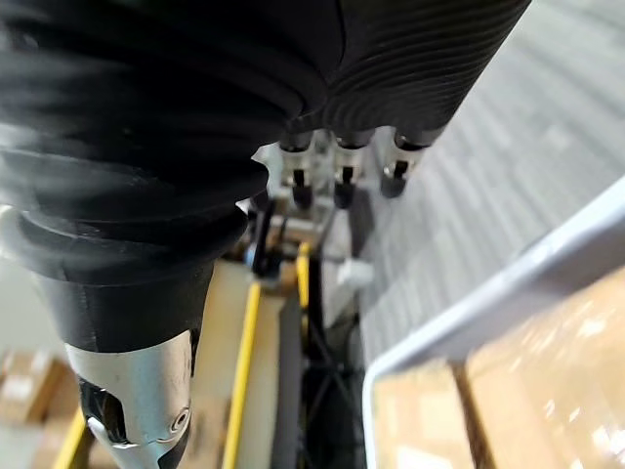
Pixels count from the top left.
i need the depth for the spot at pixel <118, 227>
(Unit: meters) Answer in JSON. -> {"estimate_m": 0.056}
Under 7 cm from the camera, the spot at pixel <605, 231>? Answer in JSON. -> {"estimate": false}
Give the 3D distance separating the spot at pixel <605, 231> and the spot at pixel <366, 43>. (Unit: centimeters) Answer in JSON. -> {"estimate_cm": 15.6}
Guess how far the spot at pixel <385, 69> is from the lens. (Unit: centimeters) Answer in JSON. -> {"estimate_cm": 8.0}
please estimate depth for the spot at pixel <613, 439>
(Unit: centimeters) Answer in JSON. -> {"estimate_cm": 10.9}
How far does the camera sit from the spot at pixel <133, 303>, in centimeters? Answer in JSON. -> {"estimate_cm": 6.1}
